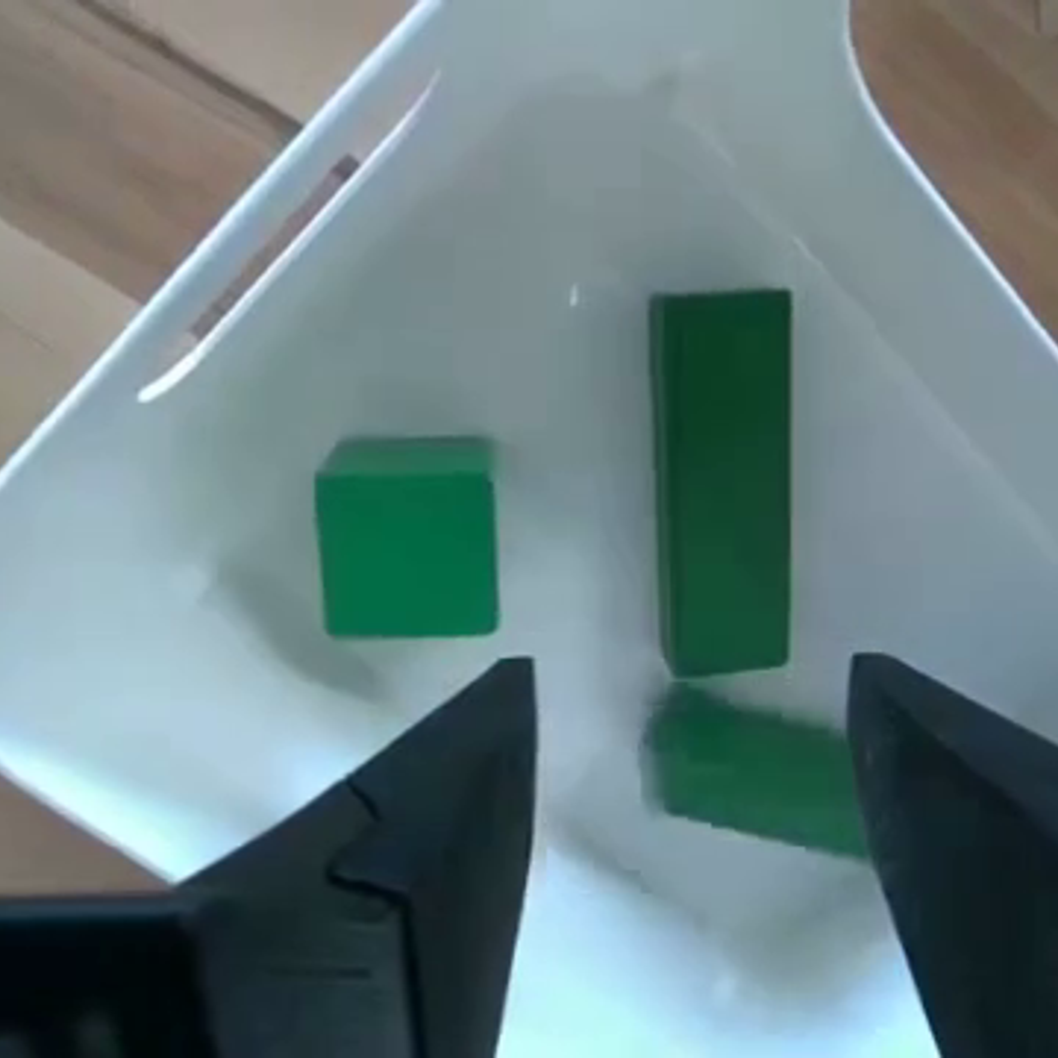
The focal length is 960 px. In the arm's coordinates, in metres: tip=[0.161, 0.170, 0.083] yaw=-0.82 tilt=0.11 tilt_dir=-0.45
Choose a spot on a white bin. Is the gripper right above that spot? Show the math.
White bin: pixel (1035, 530)
Spot straight below the gripper: (614, 473)
Offset right in the image ~ 0.098 m
Offset up in the image ~ -0.016 m
Image right, in the arm's axes = (cos(yaw), sin(yaw)) = (cos(-0.82), sin(-0.82)) = (0.682, -0.731)
Image up, in the arm's axes = (-sin(yaw), cos(yaw)) = (0.731, 0.682)
Move = offset right * image right + offset up * image up = 0.098 * (0.682, -0.731) + (-0.016) * (0.731, 0.682) = (0.055, -0.083) m
New position = tip + move = (0.161, 0.170) + (0.055, -0.083) = (0.216, 0.087) m
Distance to move = sqrt(0.055**2 + (-0.083)**2) = 0.100 m
Lined up (within 0.02 m)? 0.100 >= 0.02, so no
